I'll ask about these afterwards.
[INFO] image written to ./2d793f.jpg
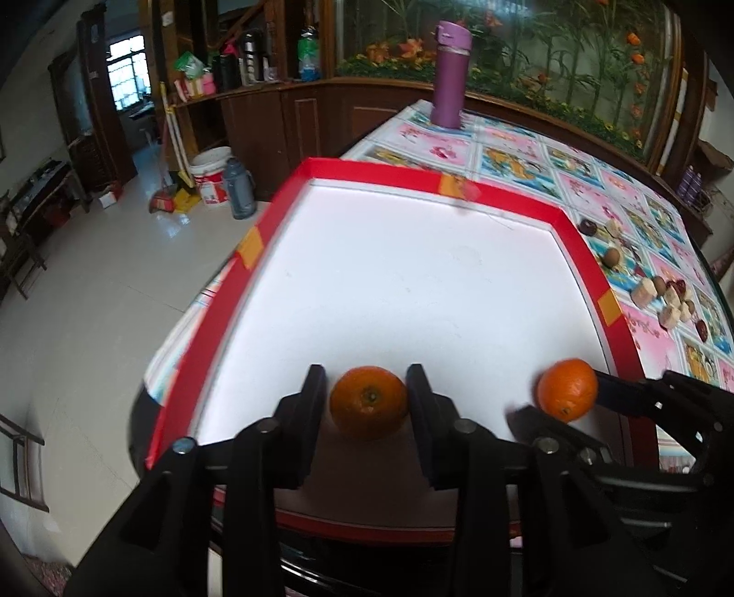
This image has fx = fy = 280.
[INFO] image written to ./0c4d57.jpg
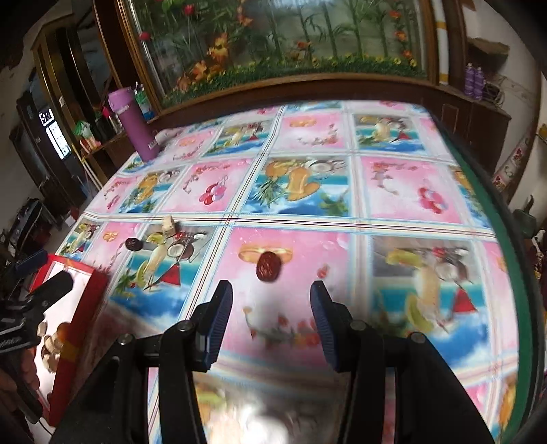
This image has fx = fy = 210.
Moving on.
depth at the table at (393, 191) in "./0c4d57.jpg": 9 in
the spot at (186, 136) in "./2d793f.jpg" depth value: 54 in
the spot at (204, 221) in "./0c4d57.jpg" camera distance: 10 in
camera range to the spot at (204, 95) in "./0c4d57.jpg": 42 in
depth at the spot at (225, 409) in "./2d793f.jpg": 5 in
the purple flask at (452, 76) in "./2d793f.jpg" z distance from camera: 14 in
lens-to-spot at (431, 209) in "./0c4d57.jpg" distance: 7 in
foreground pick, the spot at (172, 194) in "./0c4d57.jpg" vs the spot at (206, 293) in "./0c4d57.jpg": the spot at (206, 293) in "./0c4d57.jpg"
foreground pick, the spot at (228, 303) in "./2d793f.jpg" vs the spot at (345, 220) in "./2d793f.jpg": the spot at (228, 303) in "./2d793f.jpg"
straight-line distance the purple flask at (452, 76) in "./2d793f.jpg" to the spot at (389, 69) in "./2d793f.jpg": 37 in
